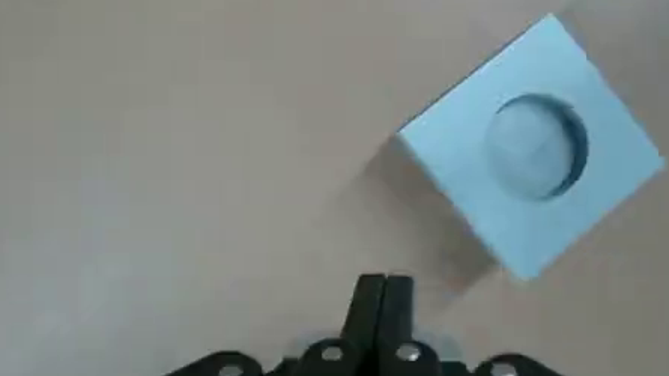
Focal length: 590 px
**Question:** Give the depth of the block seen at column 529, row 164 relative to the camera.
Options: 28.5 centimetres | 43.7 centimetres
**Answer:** 28.5 centimetres

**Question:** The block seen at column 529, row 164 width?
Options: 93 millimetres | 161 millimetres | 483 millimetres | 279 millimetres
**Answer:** 93 millimetres

